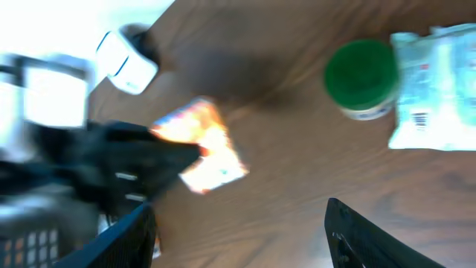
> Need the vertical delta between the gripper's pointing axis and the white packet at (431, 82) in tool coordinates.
I'd say 17 millimetres up.
